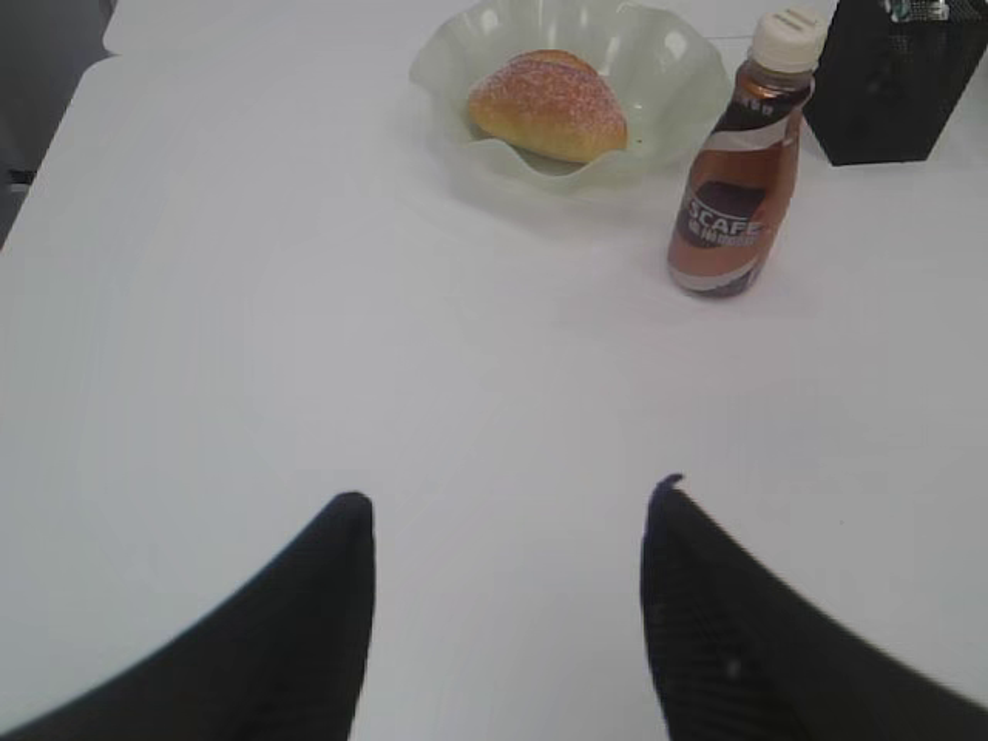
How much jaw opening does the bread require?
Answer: Somewhere near 2.7 in.
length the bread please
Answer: My estimate is 4.0 in.
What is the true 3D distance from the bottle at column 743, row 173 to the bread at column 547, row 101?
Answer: roughly 6.1 in
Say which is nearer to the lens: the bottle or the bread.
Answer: Going with the bottle.
